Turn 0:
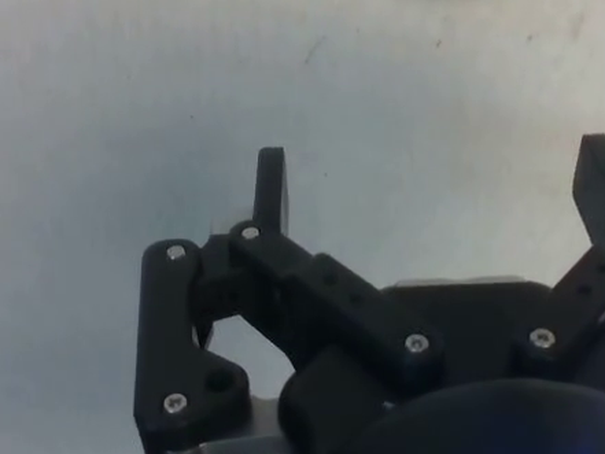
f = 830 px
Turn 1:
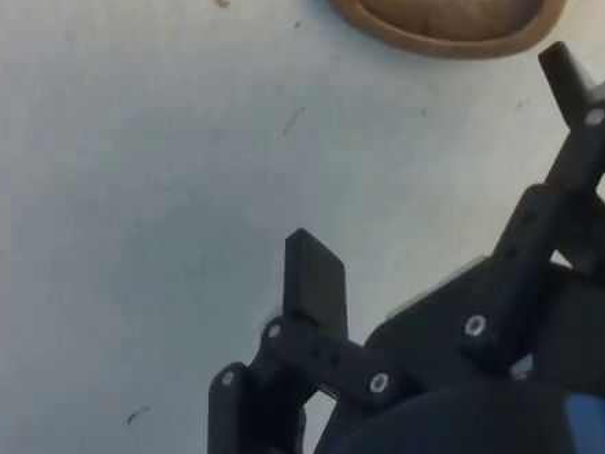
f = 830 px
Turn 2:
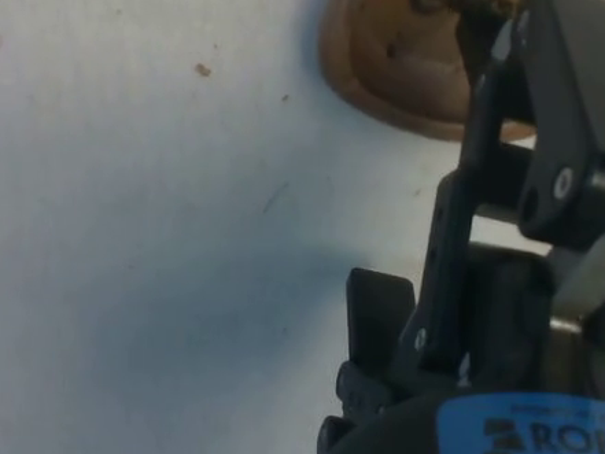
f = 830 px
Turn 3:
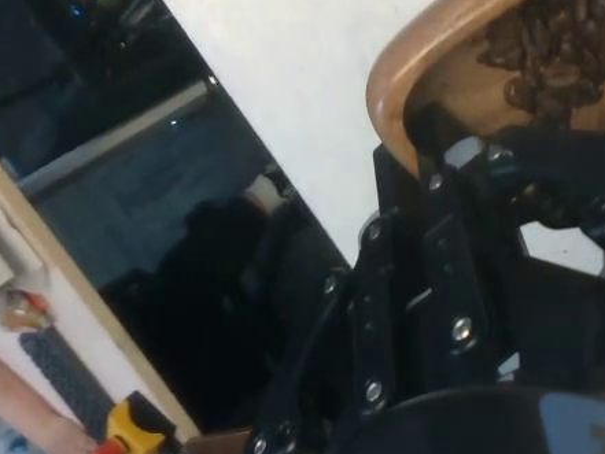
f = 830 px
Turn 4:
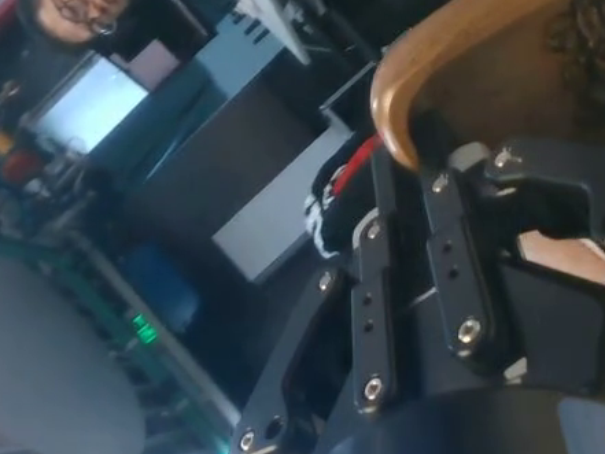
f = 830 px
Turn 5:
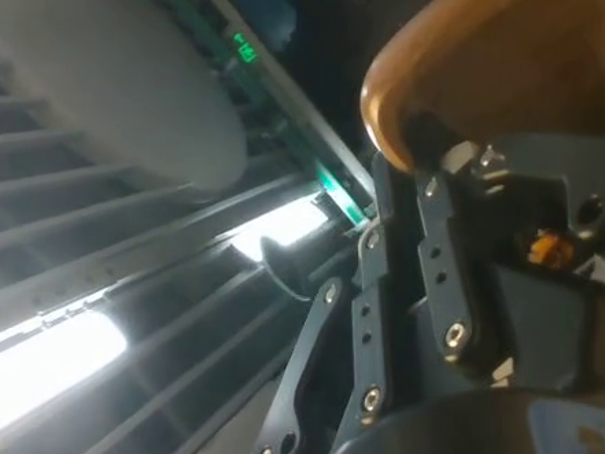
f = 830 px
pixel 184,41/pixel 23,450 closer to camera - pixel 23,450
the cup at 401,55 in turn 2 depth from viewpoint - 10 inches
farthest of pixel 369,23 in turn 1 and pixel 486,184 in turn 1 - pixel 486,184 in turn 1
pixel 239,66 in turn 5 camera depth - 163 inches
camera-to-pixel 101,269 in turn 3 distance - 101 inches
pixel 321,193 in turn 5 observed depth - 160 inches
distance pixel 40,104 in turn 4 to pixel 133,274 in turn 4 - 37 inches
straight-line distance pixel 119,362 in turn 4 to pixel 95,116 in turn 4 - 47 inches
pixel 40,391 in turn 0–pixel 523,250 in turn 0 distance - 10 inches
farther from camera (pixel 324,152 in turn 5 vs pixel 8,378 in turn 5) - pixel 324,152 in turn 5
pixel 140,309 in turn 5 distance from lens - 112 inches
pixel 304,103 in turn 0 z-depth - 14 inches
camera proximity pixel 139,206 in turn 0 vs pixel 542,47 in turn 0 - pixel 542,47 in turn 0
